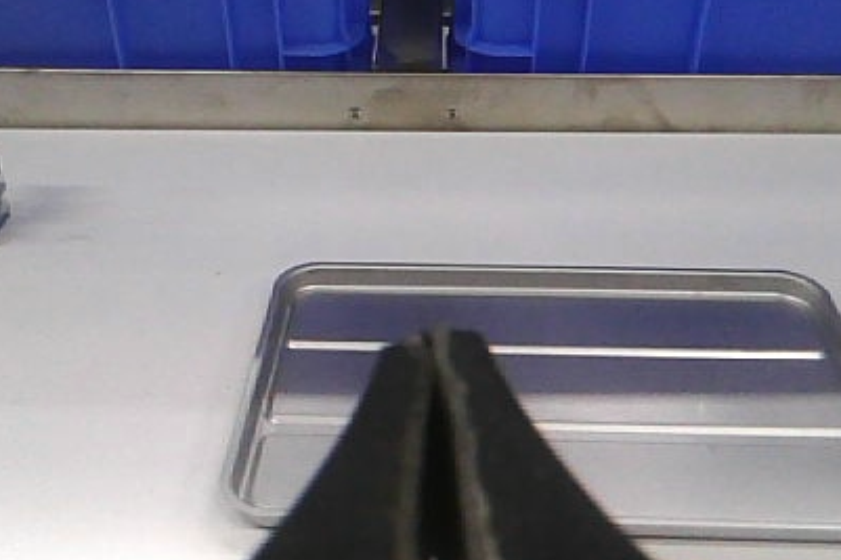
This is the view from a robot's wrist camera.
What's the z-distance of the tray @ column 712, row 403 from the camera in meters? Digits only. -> 0.391
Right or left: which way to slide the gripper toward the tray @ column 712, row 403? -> right
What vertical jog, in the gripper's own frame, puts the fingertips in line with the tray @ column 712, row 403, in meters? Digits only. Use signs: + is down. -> 0.162
